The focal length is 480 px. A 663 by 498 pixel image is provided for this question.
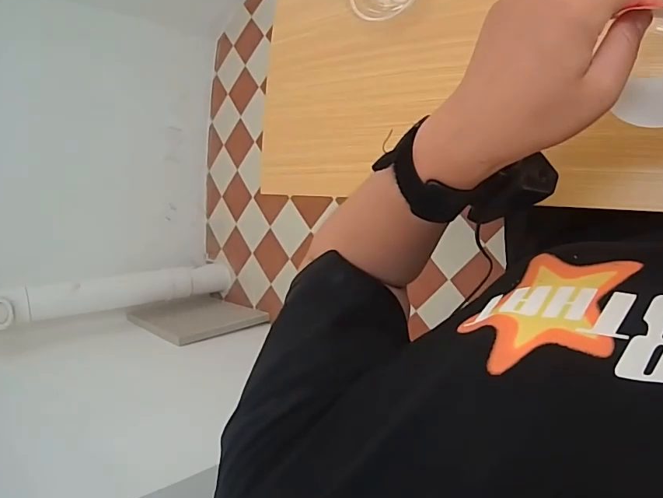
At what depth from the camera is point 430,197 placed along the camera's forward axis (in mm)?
267

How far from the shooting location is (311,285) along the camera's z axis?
352mm

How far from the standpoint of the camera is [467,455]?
0.641 feet

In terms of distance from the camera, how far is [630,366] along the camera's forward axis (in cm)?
19.8

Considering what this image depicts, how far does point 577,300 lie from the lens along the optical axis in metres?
0.233

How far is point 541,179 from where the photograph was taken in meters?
0.265

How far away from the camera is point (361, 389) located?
0.242 m

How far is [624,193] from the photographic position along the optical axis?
34.5 centimetres

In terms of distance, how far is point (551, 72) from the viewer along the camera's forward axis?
18.7 cm
